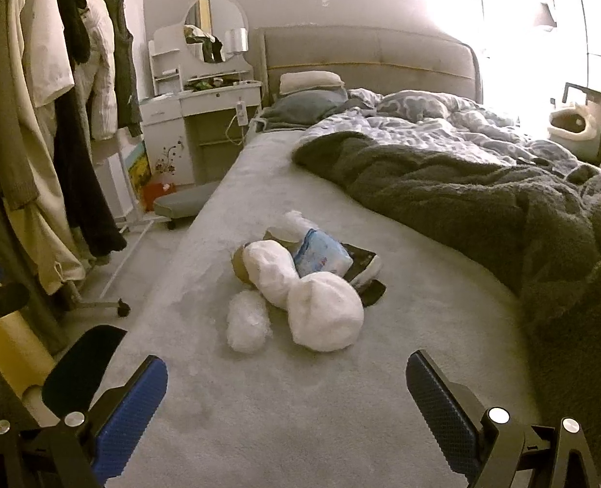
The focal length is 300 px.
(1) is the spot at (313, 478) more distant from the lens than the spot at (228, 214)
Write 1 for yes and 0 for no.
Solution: 0
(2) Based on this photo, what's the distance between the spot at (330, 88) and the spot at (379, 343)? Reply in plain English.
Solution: The straight-line distance between the spot at (330, 88) and the spot at (379, 343) is 144.3 cm.
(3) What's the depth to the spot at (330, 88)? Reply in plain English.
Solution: Looking through the camera, the spot at (330, 88) is about 137.7 cm away.
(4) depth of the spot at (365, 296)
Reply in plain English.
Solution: Relative to the camera, the spot at (365, 296) sits at a depth of 29.6 cm.
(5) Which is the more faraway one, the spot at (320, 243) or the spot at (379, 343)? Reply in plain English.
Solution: Between the spot at (379, 343) and the spot at (320, 243), the one that lies farther from the camera is the spot at (320, 243).
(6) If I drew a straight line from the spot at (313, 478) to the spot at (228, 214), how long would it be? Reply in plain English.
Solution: As the crow flies, the spot at (313, 478) to the spot at (228, 214) is 43.2 cm.
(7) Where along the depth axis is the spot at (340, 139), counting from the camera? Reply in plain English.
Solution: In camera coordinates, the spot at (340, 139) has a depth of 58.7 cm.
